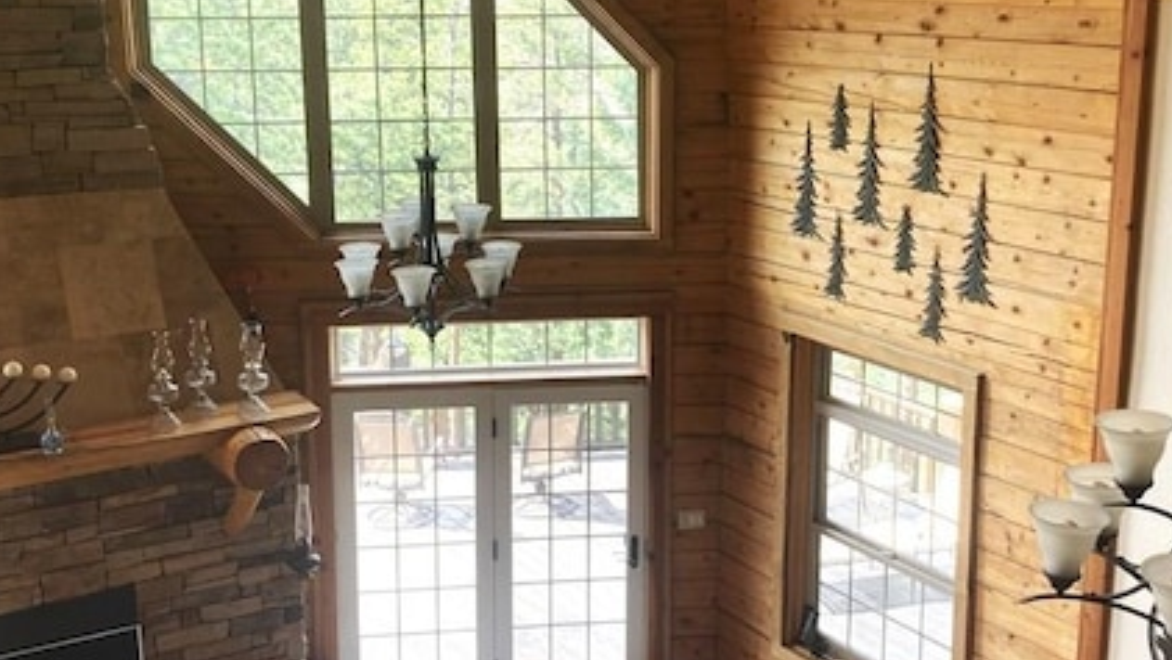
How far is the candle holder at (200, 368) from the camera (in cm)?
616.2
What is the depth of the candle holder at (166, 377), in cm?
603.9
